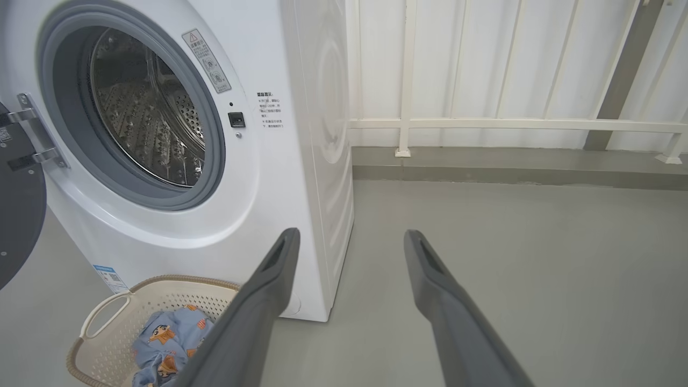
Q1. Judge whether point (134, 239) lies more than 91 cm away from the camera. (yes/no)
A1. No

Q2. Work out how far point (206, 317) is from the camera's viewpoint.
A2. 54.6 cm

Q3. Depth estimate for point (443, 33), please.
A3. 93.7 cm

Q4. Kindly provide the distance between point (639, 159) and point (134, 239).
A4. 166.0 cm

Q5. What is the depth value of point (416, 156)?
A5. 112.2 cm

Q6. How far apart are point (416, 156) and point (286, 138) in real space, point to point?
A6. 86.3 cm

